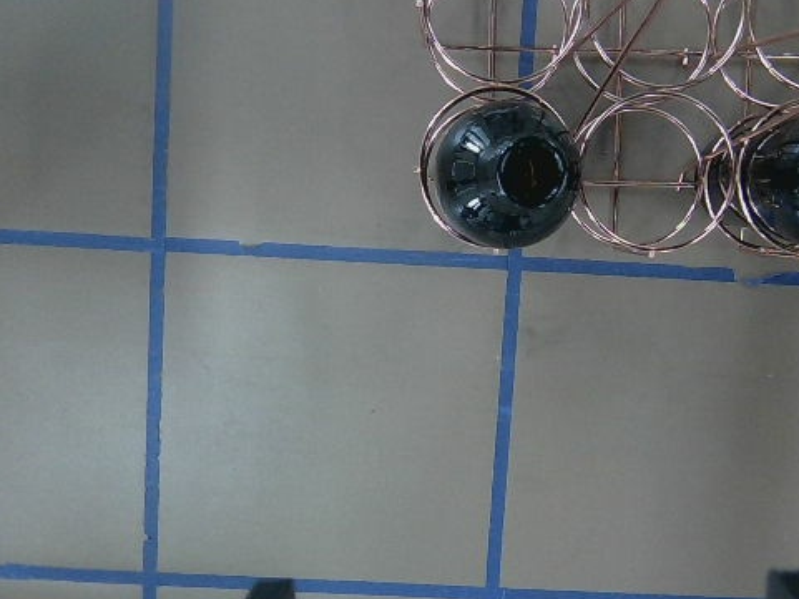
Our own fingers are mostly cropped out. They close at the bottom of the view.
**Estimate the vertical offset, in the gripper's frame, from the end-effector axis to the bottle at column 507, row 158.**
101 millimetres up.

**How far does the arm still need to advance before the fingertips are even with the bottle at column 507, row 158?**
120 millimetres.

